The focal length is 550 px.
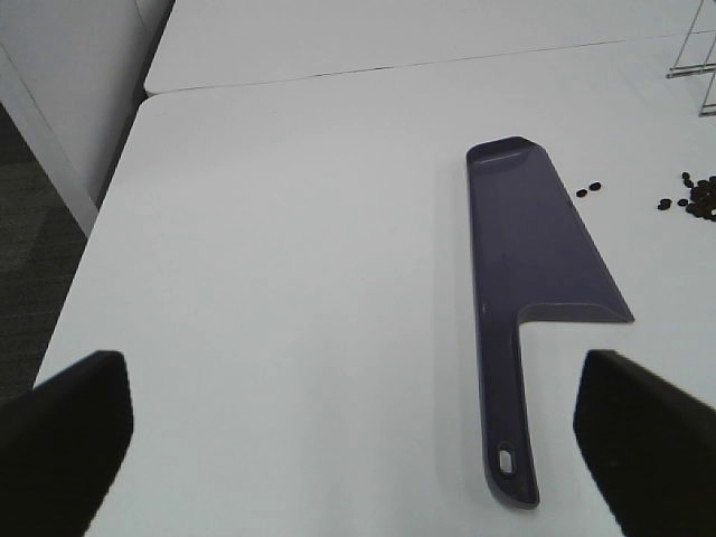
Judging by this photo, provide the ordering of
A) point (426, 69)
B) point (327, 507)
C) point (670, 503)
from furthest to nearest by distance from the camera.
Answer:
1. point (426, 69)
2. point (327, 507)
3. point (670, 503)

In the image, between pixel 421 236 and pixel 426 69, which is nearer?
pixel 421 236

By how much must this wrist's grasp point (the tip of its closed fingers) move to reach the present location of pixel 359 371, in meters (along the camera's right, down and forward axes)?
(0.003, 0.064, 0.293)

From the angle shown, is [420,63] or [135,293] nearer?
[135,293]

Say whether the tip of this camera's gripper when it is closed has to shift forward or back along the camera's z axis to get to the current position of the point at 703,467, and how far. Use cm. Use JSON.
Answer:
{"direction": "back", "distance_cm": 3.9}

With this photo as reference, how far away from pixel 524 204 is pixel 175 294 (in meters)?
0.319

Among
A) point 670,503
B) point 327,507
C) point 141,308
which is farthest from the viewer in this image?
point 141,308

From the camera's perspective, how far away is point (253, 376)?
419 millimetres

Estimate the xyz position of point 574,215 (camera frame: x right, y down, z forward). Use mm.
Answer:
(193, -25, 489)

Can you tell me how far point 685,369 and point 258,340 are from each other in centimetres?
31.3

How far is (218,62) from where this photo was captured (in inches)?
28.00

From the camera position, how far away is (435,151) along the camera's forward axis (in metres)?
0.565

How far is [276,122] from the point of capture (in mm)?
620

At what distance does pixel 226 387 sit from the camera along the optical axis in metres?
0.415

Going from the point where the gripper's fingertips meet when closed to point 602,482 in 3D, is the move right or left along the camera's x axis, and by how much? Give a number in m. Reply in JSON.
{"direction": "right", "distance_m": 0.049}

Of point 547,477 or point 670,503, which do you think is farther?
point 547,477

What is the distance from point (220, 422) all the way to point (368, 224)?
0.699 feet

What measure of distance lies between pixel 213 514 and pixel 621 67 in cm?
60.5

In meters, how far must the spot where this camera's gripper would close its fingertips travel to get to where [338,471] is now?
0.275

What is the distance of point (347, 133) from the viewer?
596 mm

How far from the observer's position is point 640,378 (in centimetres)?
10.1

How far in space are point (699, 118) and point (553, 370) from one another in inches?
13.45

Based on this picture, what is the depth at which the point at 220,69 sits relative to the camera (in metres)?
0.699

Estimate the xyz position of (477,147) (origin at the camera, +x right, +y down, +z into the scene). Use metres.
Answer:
(0.120, -0.096, 0.546)

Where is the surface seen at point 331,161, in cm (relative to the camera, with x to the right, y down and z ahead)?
(-2.5, -8.5, 56.9)

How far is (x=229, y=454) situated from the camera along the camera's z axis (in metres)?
0.382

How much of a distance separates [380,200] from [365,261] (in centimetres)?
7.5
